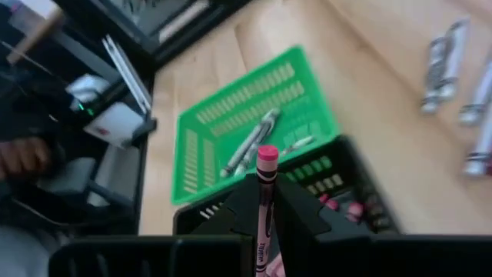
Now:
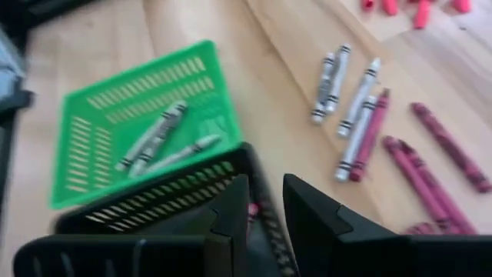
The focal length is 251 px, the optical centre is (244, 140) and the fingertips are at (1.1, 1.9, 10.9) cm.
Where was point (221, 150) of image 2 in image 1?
[316, 145]
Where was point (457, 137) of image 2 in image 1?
out of view
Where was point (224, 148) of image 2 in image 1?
[320, 143]
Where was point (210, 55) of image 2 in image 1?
[299, 59]
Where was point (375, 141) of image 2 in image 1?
out of view
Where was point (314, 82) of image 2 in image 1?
[420, 70]
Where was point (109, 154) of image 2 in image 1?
[213, 162]
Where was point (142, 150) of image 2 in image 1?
[242, 156]
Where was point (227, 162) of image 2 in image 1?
[325, 157]
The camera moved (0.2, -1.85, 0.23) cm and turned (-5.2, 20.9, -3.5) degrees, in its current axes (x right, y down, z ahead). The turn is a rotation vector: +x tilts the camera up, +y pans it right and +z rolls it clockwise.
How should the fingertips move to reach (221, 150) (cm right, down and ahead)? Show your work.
In image 1: (316, 145)
Lens distortion: small
Corrected for the turn = (316, 145) rotated by (5.2, -20.9, 3.5) degrees = (223, 124)
Disparity in y = 124 - 150 = -26 px
Pixels from centre = 124 - 140 = -16 px
Depth = (focal length · move down - pixels from centre · move ahead) / disparity = (251 · (-1.85) - (-16) · 0.23) / (-26) = (-464.35 - (-3.68)) / (-26) = -460.67 / (-26) = 17.7 cm
Right of the camera = (x - centre x) · depth / focal length = (221 - 244) · 17.7 / 251 = -1.6 cm
Down from the camera = (y - centre y) · depth / focal length = (150 - 140) · 17.7 / 251 = 0.7 cm
Offset = (right, down, depth) - fingertips = (-1.6, 0.7, 17.7) - (1.1, 1.9, 10.9) = (-2.7, -1.2, 6.8) cm
Between the fingers? no
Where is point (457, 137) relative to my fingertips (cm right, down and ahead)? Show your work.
In image 1: out of view, so can't triangulate
Depth ≈ 19.4 cm
Right of the camera ≈ 16.7 cm
Down from the camera ≈ -0.2 cm
Offset = (right, down, depth) - fingertips = (16.7, -0.2, 19.4) - (1.1, 1.9, 10.9) = (15.6, -2.1, 8.5) cm
Between the fingers? no
